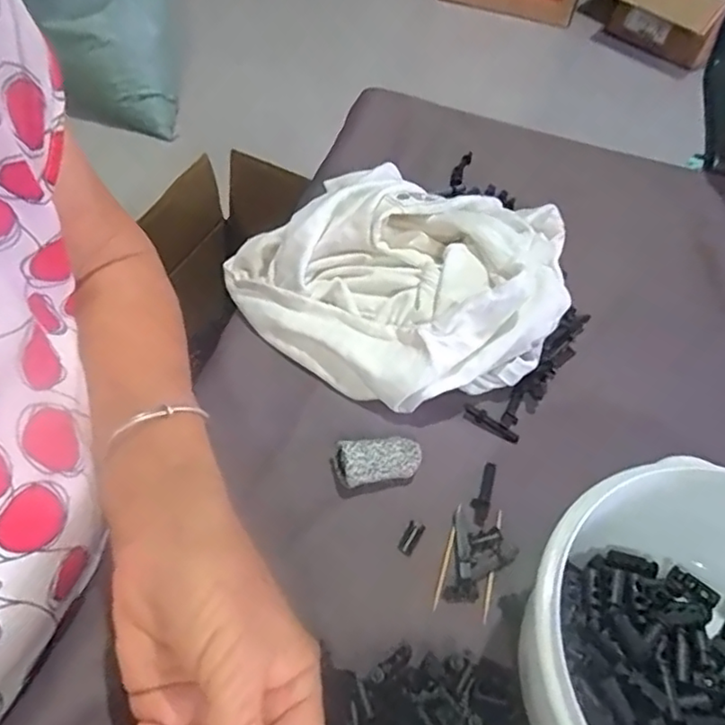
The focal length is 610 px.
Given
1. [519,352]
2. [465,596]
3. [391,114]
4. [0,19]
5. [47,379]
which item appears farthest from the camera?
[391,114]

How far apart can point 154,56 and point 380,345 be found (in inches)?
43.35

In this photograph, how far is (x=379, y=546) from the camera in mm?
321

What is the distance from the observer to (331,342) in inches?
14.59

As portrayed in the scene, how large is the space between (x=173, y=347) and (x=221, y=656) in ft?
0.534

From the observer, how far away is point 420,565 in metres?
0.315

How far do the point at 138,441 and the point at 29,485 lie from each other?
0.046 meters

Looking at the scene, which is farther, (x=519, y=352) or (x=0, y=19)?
(x=519, y=352)

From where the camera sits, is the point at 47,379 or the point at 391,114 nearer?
the point at 47,379

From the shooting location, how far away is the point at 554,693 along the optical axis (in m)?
0.222

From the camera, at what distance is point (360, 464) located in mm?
330

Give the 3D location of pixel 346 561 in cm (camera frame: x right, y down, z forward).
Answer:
(-0.8, 10.3, 31.4)

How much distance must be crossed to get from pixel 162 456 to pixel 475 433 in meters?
0.187

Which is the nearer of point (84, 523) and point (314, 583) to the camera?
point (84, 523)

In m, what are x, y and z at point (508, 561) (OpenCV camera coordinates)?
(0.076, 0.103, 0.318)

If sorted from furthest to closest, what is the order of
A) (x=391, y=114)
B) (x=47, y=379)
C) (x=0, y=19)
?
(x=391, y=114) → (x=47, y=379) → (x=0, y=19)

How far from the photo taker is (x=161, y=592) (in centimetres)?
22.5

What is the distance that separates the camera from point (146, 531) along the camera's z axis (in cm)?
23.6

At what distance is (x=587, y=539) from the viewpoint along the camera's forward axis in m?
0.318

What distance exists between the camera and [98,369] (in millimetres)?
293

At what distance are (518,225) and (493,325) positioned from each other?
75mm

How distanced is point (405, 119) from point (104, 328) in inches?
14.74

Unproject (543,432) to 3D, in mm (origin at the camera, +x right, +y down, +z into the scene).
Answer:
(110, 43, 371)
